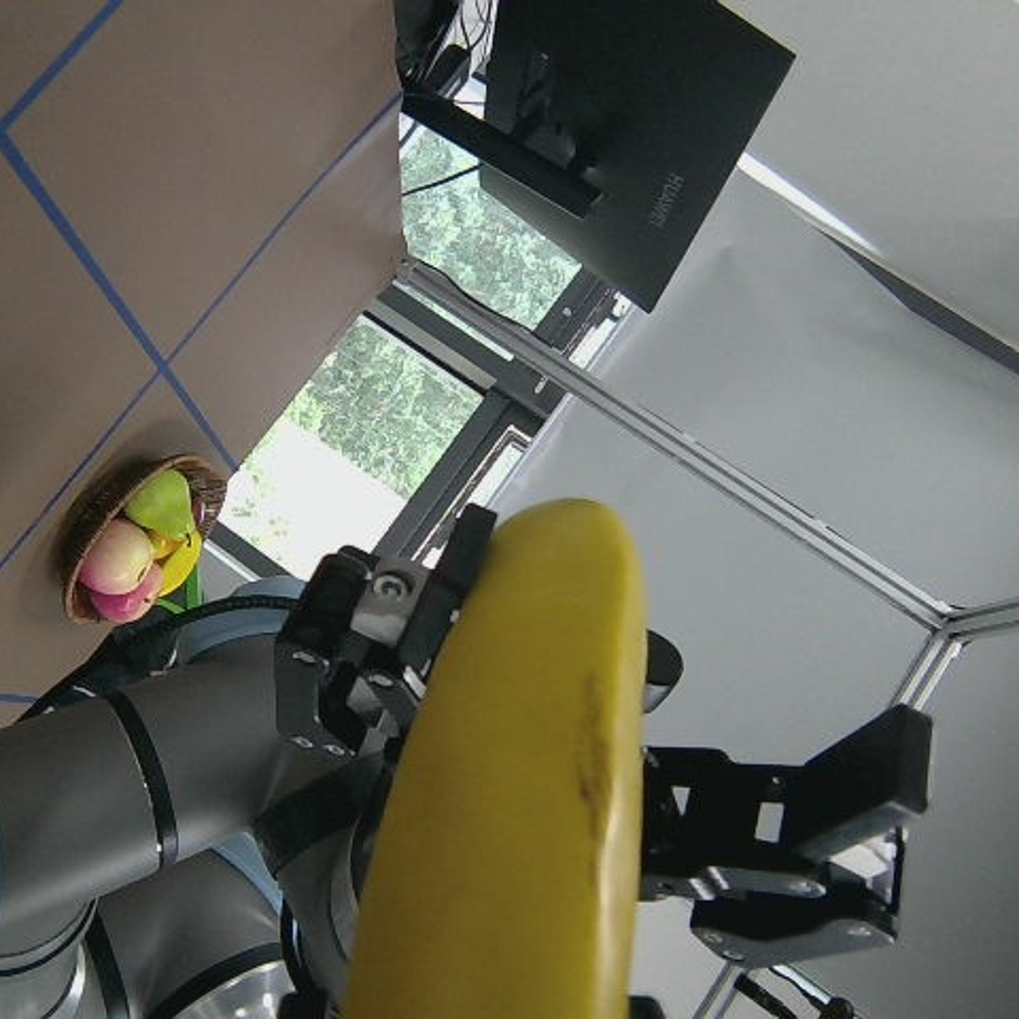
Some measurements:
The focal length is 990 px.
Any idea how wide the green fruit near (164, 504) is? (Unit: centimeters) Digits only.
7.0
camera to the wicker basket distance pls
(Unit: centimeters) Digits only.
104.0
